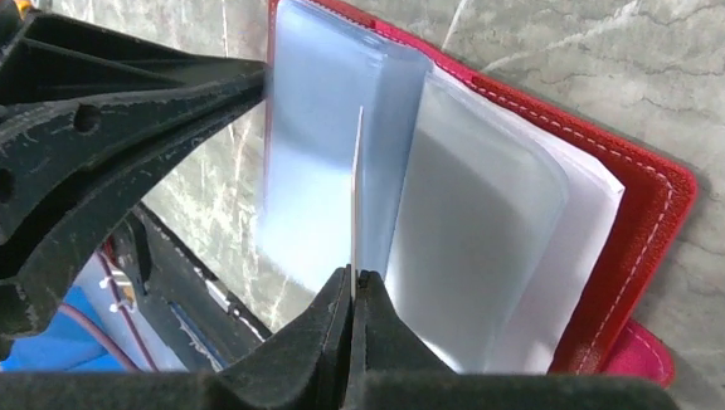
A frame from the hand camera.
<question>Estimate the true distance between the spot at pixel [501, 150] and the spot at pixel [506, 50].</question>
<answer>0.025 metres</answer>
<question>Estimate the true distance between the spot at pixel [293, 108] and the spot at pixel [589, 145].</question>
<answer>0.104 metres</answer>
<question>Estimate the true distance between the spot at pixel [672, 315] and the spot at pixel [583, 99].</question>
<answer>0.053 metres</answer>
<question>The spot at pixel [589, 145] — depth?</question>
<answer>0.125 metres</answer>
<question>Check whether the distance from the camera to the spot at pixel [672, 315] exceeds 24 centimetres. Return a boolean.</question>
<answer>false</answer>
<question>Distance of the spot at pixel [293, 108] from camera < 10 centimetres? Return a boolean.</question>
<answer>false</answer>
